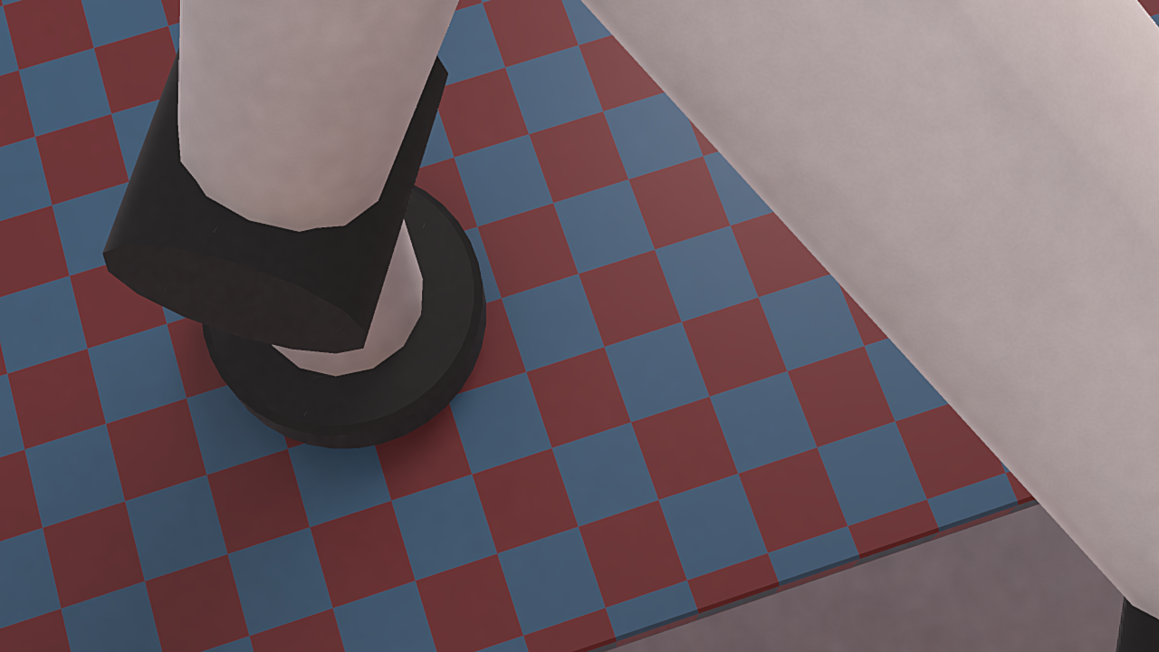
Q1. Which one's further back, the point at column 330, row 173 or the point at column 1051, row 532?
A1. the point at column 1051, row 532

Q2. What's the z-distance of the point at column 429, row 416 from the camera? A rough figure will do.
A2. about 793mm

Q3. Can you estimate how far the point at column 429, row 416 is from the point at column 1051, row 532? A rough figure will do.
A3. about 914mm

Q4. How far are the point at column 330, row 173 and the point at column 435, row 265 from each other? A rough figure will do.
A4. about 264mm

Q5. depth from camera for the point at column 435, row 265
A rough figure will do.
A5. about 792mm

